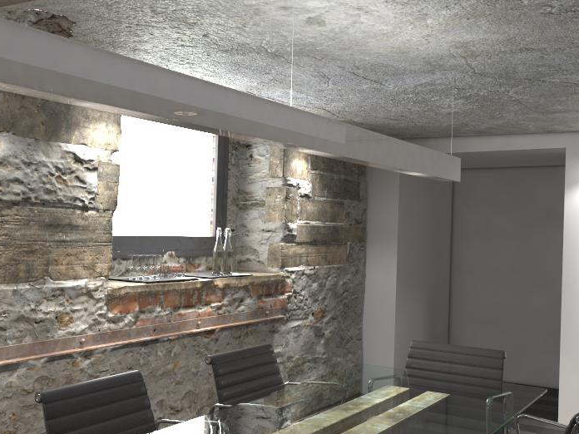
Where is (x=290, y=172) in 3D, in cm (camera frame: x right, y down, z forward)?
(1, -31, 515)

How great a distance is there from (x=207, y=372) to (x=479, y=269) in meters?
3.62

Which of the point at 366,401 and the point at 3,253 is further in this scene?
the point at 3,253

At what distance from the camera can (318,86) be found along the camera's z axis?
3.96 metres

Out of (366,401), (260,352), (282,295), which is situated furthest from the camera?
(282,295)

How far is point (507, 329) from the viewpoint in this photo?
6970mm

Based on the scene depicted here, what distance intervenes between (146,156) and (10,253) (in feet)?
4.76

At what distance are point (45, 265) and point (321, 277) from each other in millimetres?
2626

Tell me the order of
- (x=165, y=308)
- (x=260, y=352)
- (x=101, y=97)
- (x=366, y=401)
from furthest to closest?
1. (x=165, y=308)
2. (x=260, y=352)
3. (x=366, y=401)
4. (x=101, y=97)

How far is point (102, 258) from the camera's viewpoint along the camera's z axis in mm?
3609

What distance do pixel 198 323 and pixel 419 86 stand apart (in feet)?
5.89

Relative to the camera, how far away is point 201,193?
492 centimetres

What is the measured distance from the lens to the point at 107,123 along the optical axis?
3624 mm

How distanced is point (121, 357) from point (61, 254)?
0.66 metres

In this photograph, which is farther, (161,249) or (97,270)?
(161,249)

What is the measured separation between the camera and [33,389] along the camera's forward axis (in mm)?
3243

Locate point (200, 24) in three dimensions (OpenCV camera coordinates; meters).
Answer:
(-0.34, -0.73, 2.81)

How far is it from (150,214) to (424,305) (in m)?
3.12

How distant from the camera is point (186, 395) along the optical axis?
4182 mm

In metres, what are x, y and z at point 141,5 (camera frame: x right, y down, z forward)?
(-0.52, -0.74, 2.58)

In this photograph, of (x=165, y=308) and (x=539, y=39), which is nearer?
(x=539, y=39)

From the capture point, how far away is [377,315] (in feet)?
20.2

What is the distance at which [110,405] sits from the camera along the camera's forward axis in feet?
8.38
